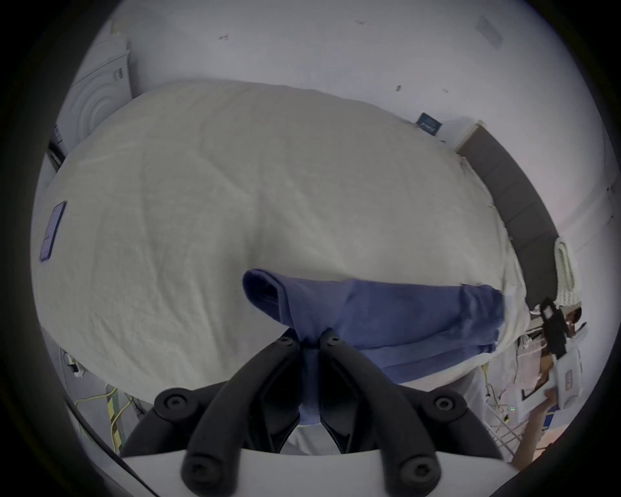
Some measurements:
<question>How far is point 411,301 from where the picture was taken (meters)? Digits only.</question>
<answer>0.278</answer>
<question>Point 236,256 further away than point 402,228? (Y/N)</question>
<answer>N.</answer>
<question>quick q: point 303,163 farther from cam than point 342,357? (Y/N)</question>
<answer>Y.</answer>
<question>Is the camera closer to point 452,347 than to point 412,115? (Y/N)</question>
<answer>Y.</answer>
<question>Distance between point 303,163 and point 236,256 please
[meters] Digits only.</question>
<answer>0.245</answer>
